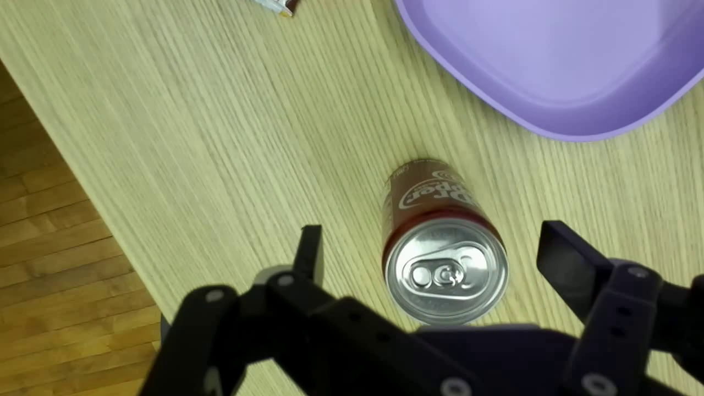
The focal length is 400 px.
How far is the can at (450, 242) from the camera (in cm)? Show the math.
Actual span ≈ 5.0 cm
Edge pixels: (385, 242), (502, 242)
Span in the image = 502 − 385 = 117 px
Distance = focal length × actual span / span in the image = 400 × 5.0 / 117 = 17.1 cm
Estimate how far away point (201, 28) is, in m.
0.250
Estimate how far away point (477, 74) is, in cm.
24.2
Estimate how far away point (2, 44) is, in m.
0.260
